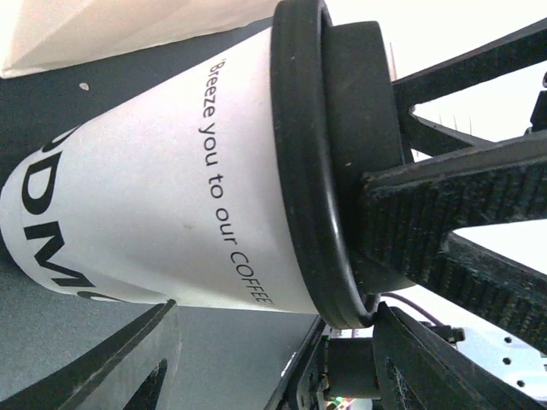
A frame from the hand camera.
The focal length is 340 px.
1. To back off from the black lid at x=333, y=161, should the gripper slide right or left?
Left.
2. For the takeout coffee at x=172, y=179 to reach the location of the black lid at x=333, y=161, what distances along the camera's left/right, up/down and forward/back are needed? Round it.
Right: 3 cm, up: 0 cm, back: 1 cm.
